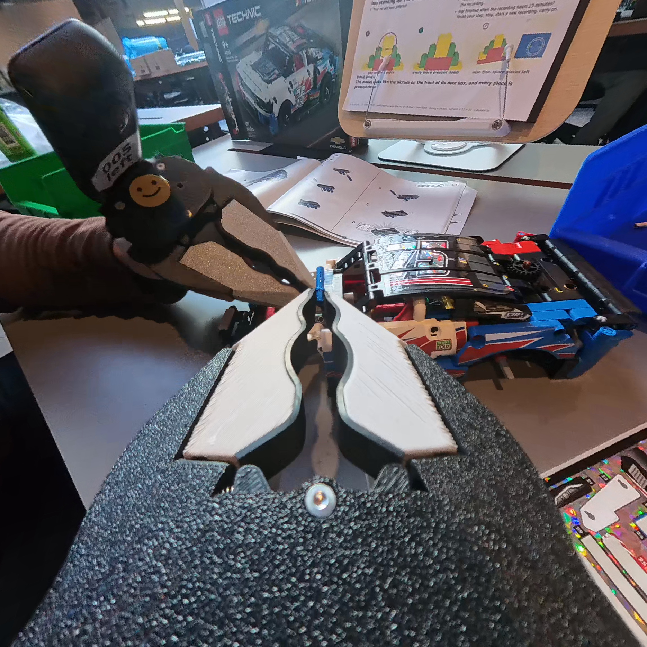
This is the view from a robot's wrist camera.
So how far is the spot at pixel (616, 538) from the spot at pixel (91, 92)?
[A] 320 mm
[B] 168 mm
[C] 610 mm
[A] 320 mm

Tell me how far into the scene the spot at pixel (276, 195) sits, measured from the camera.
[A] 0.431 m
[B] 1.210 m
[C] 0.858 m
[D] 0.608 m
[A] 0.431 m

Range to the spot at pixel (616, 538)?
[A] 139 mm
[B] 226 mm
[A] 139 mm

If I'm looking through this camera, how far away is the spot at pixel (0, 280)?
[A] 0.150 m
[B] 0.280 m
[B] 0.280 m

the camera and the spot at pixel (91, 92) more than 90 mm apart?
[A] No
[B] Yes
[B] Yes

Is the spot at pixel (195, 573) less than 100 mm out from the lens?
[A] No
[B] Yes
[B] Yes

